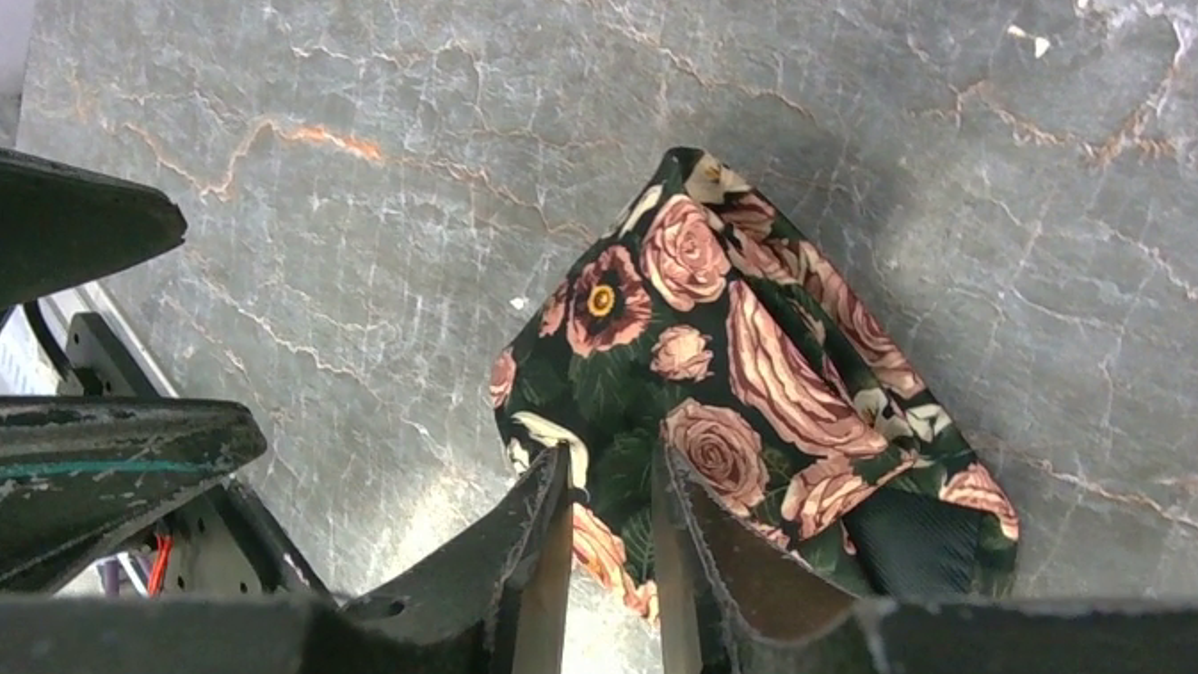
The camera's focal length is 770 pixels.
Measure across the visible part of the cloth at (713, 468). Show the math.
Actual size: about 8.6 cm
Edge pixels: (586, 568), (886, 333)
Size in the image = sqrt((886 - 586)^2 + (568 - 333)^2) = 381 px
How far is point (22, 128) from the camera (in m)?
0.44
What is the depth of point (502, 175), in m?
0.24
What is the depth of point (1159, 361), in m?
0.15
